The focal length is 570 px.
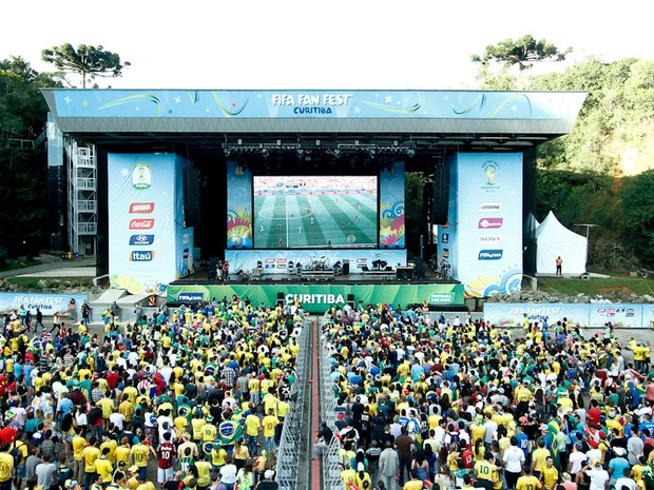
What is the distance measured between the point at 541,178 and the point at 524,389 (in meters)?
34.4

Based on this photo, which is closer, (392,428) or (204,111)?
(392,428)

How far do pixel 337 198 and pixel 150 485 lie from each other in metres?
24.9

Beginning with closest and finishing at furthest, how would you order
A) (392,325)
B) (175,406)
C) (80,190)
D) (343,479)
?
(343,479), (175,406), (392,325), (80,190)

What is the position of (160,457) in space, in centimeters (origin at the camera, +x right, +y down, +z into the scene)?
(-252, 323, 861)

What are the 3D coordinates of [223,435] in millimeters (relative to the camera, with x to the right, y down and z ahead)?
(-1608, 2955, 8789)

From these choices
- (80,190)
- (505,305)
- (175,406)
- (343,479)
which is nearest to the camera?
(343,479)

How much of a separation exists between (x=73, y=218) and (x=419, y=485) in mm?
46699

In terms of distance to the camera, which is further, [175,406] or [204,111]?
[204,111]

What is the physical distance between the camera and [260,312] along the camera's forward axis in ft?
62.3

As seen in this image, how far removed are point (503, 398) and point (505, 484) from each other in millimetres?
1842

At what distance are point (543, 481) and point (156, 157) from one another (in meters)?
24.3

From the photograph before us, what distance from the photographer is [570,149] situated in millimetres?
42031

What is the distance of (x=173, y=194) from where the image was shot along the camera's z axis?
1107 inches

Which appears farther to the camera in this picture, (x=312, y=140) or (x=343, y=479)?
(x=312, y=140)

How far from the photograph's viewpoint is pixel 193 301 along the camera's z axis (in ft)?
82.7

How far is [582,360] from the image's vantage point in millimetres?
13914

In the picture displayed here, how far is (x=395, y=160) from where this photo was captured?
31.5m

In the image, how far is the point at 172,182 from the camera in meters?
28.2

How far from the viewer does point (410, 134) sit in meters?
27.0

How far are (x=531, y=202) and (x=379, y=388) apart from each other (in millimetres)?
21801

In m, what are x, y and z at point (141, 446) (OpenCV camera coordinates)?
(-2.70, 2.94, 8.30)

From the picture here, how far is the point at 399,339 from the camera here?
51.2 ft
